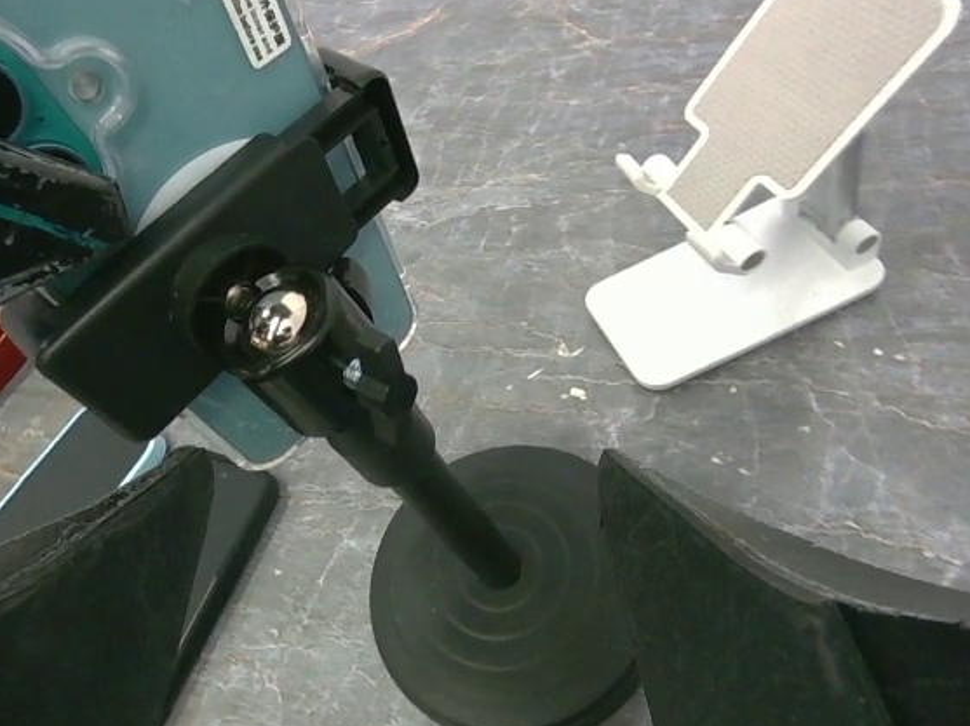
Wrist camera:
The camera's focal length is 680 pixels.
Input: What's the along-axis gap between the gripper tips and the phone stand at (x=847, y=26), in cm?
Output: 13.9 cm
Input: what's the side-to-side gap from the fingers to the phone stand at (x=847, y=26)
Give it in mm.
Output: right: 140 mm
